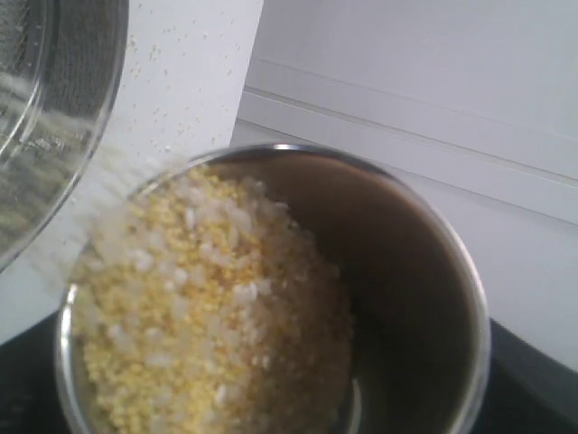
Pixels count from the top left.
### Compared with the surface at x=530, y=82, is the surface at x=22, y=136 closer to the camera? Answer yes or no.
Yes

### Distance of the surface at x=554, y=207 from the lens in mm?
786 mm

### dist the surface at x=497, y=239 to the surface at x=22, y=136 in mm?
798 mm

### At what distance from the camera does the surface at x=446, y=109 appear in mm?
857 mm

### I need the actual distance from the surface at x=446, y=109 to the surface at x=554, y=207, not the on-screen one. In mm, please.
257 mm

